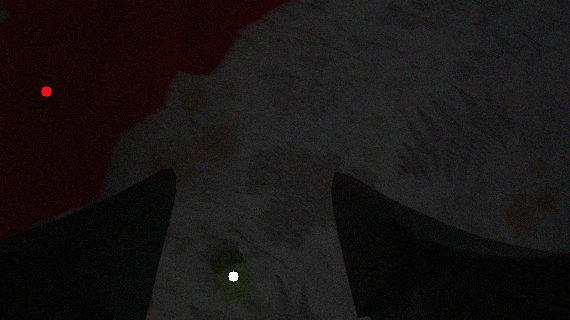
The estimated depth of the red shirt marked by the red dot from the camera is 213 mm.
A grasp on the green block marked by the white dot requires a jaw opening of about 26 mm.
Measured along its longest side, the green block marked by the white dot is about 36 mm.
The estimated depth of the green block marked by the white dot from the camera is 238 mm.
